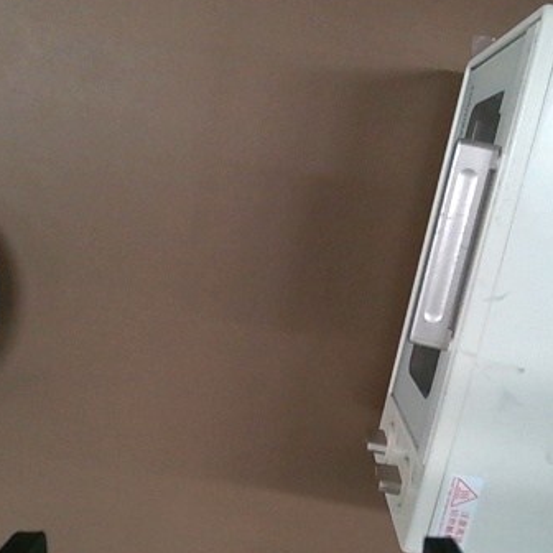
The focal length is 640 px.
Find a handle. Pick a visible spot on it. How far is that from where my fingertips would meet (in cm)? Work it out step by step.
Where the fingertips would meet: at (247, 536), depth ~ 15.5 cm
Handle: at (474, 157), depth ~ 39.4 cm
Ahead = object depth - fingertip depth = 39.4 - 15.5 = 23.9 cm
Right of the fingertips ~ 12.6 cm
Down from the fingertips ~ -15.4 cm
Distance = sqrt(ahead**2 + right**2 + down**2) = sqrt(23.9**2 + 12.6**2 + (-15.4)**2) = 31.1 cm
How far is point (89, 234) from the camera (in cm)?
59.4
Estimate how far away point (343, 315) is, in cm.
60.9
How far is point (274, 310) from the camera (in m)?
0.608
